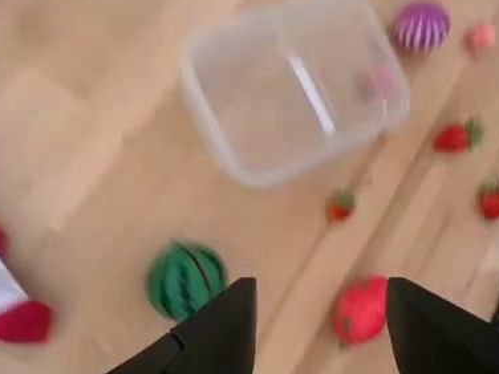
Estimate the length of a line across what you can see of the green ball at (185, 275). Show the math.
Physical size: about 5.9 cm
Edges: (152, 304), (214, 252)
Size in pixels = sqrt((214 - 152)^2 + (304 - 252)^2) = 81 px
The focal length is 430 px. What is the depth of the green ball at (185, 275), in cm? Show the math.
Depth = focal length * physical size / size in pixels = 430 * 5.9 / 81 = 31.3 cm
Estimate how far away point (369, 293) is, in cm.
39.0
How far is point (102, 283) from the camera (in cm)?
34.3
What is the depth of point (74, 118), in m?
0.343
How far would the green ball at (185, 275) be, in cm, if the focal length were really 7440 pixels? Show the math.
Depth = focal length * physical size / size in pixels = 7440 * 5.9 / 81 = 541.9 cm
